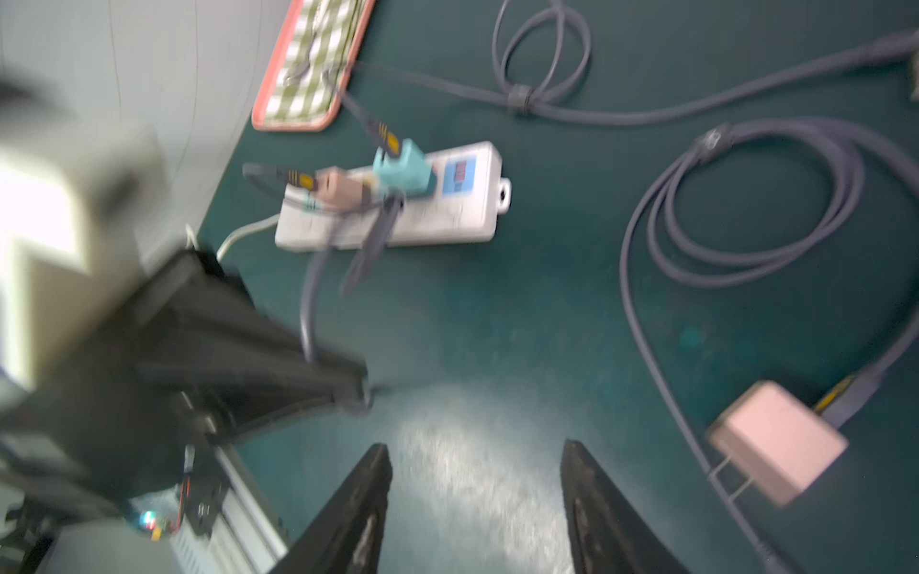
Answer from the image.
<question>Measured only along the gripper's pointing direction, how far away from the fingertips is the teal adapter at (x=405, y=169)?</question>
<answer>approx. 22.9 cm</answer>
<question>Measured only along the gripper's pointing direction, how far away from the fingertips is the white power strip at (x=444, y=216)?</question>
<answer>approx. 23.7 cm</answer>
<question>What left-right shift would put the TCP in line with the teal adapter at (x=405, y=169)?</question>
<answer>left by 6.0 cm</answer>
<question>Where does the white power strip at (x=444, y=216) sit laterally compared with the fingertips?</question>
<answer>left by 2.7 cm</answer>
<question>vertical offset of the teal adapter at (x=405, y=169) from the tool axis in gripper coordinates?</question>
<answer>up by 4.3 cm</answer>
